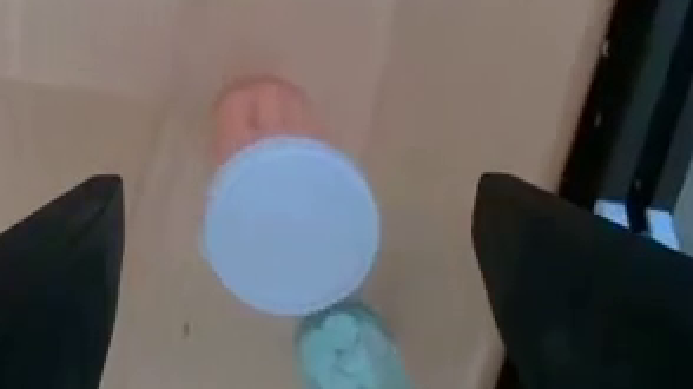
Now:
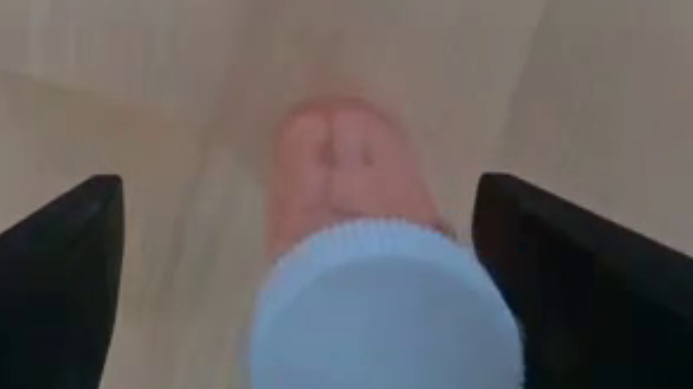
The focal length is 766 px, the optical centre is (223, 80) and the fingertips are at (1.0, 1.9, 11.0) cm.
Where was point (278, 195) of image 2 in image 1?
[218, 151]
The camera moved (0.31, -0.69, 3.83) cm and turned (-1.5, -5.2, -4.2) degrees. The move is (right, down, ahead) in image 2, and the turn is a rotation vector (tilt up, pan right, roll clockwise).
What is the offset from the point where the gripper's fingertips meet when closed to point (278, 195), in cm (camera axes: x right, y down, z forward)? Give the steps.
In image 1: (218, 151)
Lens distortion: small
Without the rotation = (218, 151) rotated by (1.5, 5.2, 4.2) degrees = (283, 133)
Parallax in y = 133 − 195 = -62 px
Pixels from centre = 133 − 80 = 53 px
Depth = (focal length × move down − pixels from centre × move ahead) ÷ parallax = (766 × (-0.69) − 53 × 3.83) ÷ (-62) = (-528.54 − 202.99) ÷ (-62) = -731.53 ÷ (-62) = 11.8 cm
Right of the camera = (x − centre x) × depth ÷ focal length = (278 − 223) × 11.8 ÷ 766 = 0.8 cm
Down from the camera = (y − centre y) × depth ÷ focal length = (195 − 80) × 11.8 ÷ 766 = 1.8 cm
From the fingertips = (right, down, depth) − fingertips = (0.8, 1.8, 11.8) − (1.0, 1.9, 11.0) = (-0.2, -0.1, 0.8) cm
Between the fingers? maybe
